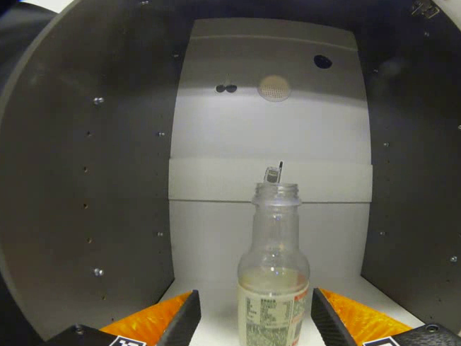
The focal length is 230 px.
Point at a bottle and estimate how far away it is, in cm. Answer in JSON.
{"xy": [273, 267], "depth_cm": 16.0}
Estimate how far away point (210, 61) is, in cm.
34.6
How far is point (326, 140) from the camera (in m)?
0.369
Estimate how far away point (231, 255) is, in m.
0.364
